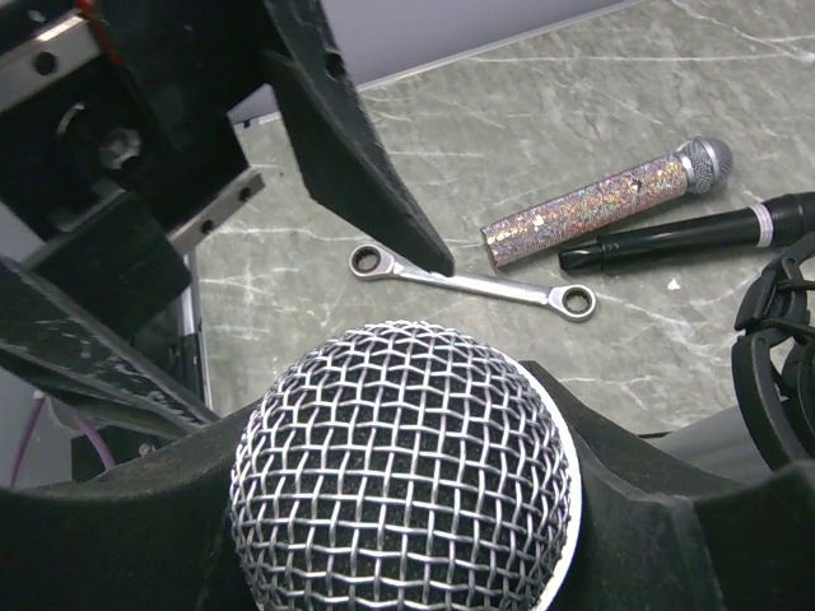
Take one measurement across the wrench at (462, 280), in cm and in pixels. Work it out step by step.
Actual size ≈ 23.4 cm
Edge pixels: (349, 258), (595, 306)
Apparent size = sqrt((595 - 349)^2 + (306 - 258)^2) = 251 px
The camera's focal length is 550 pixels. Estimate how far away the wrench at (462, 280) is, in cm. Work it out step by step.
Depth = focal length * actual size / apparent size = 550 * 23.4 / 251 = 51.3 cm
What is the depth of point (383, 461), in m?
0.072
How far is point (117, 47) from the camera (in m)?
0.145
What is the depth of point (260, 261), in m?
0.556
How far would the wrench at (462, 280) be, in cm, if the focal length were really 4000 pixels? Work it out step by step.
Depth = focal length * actual size / apparent size = 4000 * 23.4 / 251 = 372.9 cm
